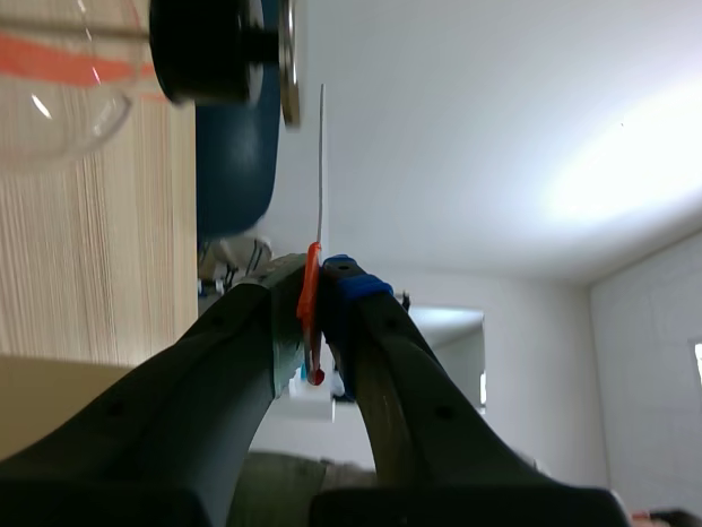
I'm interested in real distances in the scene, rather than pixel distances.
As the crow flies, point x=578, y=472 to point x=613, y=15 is 2034 millimeters.
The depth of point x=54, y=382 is 183 millimeters.
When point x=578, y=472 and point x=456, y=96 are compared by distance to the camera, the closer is point x=456, y=96.
